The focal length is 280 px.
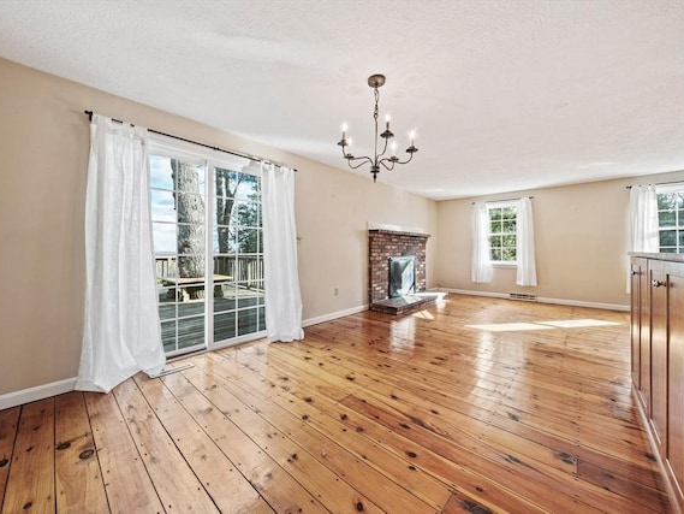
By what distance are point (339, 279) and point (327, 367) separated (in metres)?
2.00

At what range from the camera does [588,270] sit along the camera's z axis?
544 cm

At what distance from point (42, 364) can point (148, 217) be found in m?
1.32

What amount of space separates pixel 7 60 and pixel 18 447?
8.28 feet

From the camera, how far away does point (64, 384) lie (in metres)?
2.03

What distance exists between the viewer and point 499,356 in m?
2.93

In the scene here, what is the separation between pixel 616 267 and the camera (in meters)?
5.19

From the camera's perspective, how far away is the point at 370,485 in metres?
1.30

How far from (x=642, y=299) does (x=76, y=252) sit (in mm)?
4005

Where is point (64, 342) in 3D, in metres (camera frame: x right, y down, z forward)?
(-2.16, 0.66, 2.04)

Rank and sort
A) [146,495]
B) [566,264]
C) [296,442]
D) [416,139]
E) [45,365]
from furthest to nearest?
[566,264], [416,139], [45,365], [296,442], [146,495]

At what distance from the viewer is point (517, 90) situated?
2.34 metres

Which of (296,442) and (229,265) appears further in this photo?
(229,265)

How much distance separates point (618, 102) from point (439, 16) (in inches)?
84.9

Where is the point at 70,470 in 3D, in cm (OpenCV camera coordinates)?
(-137, 107, 132)

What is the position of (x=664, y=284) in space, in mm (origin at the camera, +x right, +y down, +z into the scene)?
(1479, 128, 1352)

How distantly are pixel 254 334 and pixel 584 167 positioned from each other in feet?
18.1

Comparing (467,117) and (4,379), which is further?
(467,117)

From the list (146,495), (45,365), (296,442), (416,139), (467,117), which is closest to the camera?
(146,495)

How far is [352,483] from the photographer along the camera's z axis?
131 centimetres

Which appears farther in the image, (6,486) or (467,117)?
(467,117)

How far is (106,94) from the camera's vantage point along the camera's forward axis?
225cm

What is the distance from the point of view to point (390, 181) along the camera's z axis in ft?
17.4
